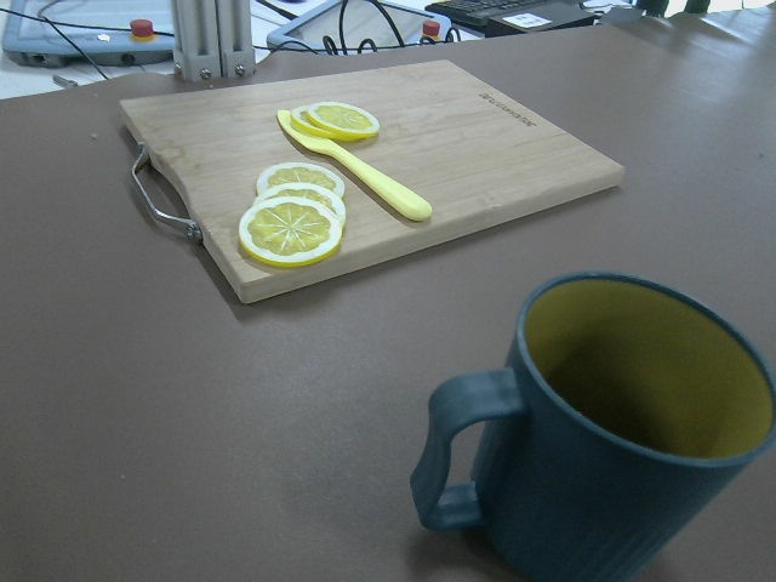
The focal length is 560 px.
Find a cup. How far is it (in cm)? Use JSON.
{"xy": [628, 403], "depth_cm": 23.3}
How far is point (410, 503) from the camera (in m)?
0.235
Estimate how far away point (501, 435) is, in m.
0.193
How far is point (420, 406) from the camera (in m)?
0.273
